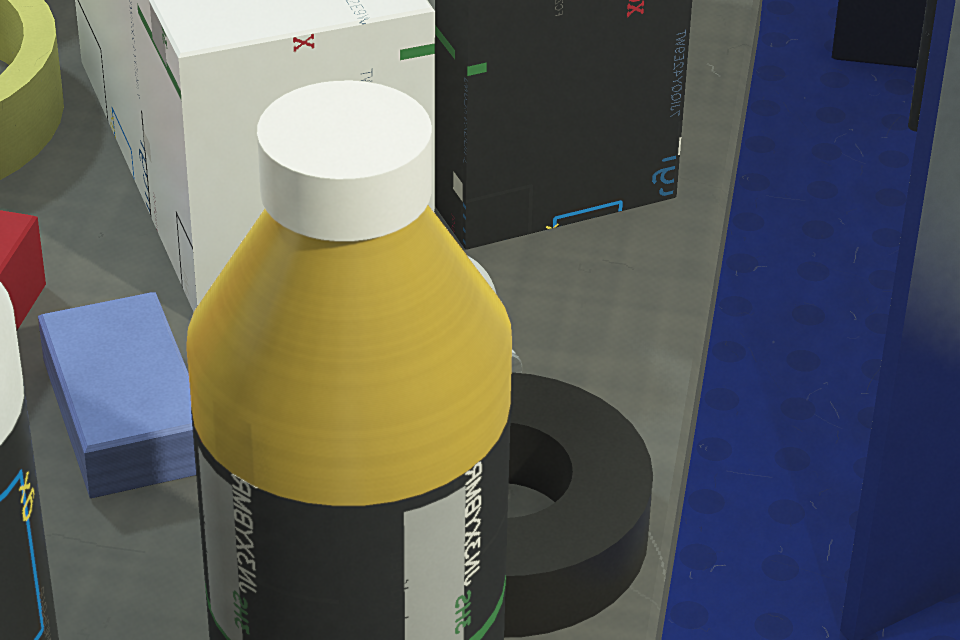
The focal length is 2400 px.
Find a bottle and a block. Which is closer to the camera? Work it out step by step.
Bottle: at (351, 393), depth ≈ 41.8 cm
Block: at (121, 392), depth ≈ 56.4 cm
Depths: 41.8 < 56.4
Closer: bottle
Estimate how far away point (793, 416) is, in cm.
183.2
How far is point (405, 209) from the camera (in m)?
0.41
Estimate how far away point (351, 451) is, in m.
0.42
